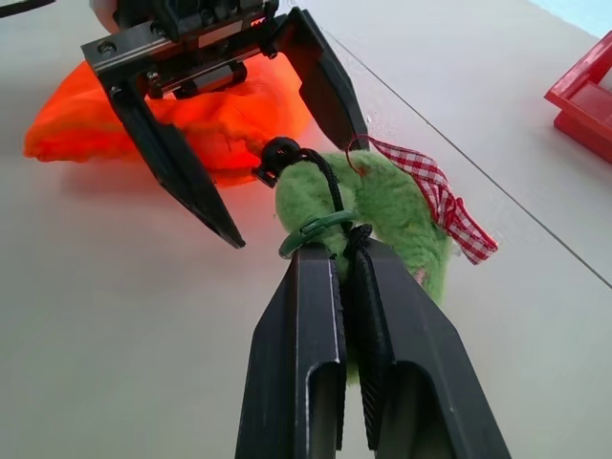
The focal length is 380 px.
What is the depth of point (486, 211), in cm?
24.5
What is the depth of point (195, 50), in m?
0.15
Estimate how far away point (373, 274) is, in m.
0.07
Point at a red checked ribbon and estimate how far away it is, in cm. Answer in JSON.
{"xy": [447, 207], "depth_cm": 10.7}
